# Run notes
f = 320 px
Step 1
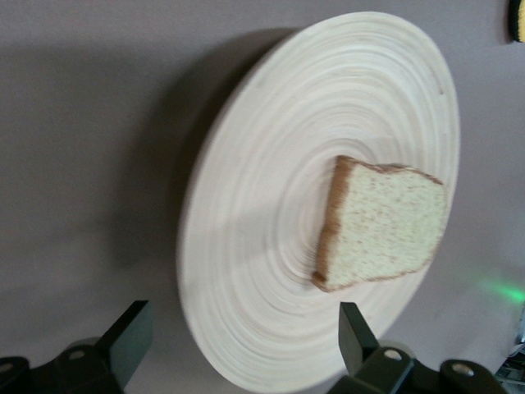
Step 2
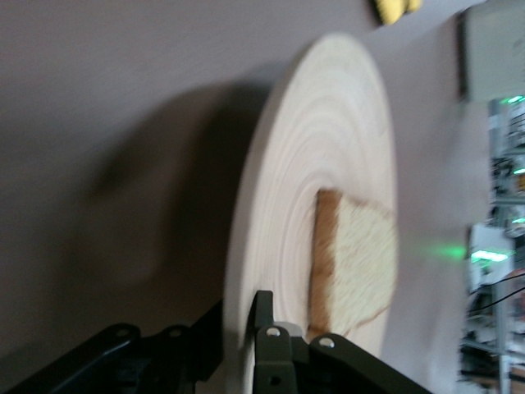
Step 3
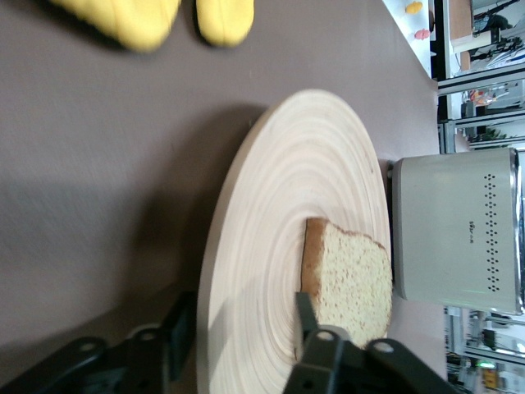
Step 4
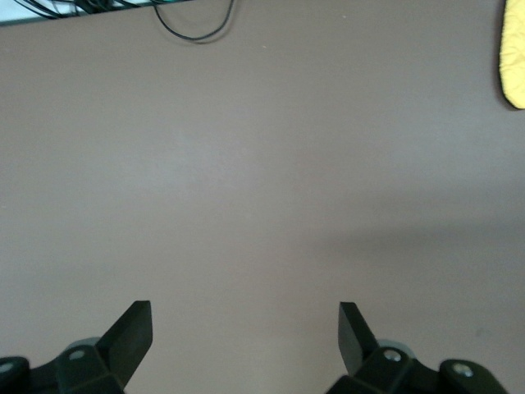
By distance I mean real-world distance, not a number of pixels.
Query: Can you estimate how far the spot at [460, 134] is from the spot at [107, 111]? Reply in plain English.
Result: They're about 67.8 centimetres apart.
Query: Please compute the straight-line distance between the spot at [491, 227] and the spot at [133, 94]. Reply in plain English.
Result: I get 73.2 centimetres.
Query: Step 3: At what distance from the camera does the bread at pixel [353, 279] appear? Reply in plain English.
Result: About 28.4 centimetres from the camera.
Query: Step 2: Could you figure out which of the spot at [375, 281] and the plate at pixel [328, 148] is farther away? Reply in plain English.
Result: Probably the spot at [375, 281].
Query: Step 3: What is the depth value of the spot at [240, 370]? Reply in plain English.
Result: Approximately 17.7 centimetres.
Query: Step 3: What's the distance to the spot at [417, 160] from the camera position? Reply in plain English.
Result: It's roughly 50.4 centimetres from the lens.
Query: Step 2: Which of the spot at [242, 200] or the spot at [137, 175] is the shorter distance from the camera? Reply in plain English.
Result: Looks like the spot at [242, 200].
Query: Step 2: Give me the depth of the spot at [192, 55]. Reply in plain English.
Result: Its depth is about 18.8 centimetres.
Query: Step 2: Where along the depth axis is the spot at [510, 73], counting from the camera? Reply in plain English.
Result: Depth: 79.0 centimetres.
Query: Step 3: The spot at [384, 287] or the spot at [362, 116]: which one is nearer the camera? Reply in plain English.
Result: Going with the spot at [384, 287].
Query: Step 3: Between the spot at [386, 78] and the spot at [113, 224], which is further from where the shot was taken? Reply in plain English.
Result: It would be the spot at [386, 78].
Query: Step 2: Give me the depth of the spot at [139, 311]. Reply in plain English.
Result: Roughly 16.5 centimetres.
